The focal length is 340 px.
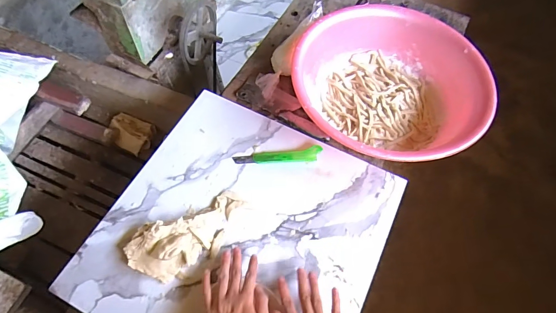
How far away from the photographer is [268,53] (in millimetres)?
894

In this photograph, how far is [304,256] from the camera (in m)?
0.634

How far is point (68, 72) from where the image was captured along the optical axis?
109.6 cm

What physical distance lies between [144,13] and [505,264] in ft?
5.974

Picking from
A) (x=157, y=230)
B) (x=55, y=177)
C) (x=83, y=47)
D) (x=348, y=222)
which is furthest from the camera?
(x=83, y=47)

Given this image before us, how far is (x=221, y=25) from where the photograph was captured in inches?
85.26

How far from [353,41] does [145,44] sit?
0.603 meters

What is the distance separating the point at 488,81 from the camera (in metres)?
0.712

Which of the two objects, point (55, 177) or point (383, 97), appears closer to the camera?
point (383, 97)

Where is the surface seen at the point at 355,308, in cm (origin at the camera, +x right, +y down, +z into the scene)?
(13.5, 26.4, 59.6)

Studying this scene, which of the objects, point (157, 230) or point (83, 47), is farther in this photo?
point (83, 47)

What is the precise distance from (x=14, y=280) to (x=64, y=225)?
10.38 inches

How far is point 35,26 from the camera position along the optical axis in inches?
58.76

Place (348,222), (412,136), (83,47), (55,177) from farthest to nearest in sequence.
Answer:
(83,47) → (55,177) → (412,136) → (348,222)

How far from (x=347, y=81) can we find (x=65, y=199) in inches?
36.31

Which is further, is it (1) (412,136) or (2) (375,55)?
(2) (375,55)

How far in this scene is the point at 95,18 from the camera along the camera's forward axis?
97.1cm

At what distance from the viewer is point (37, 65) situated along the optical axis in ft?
3.343

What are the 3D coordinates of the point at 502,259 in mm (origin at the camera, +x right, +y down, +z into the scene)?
(1067, 489, 1631)

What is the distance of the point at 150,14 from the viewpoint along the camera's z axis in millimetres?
987

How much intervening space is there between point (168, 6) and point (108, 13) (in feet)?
0.638

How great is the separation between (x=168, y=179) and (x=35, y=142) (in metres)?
0.766

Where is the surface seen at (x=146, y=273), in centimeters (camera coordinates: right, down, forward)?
(-23.0, 20.3, 59.9)
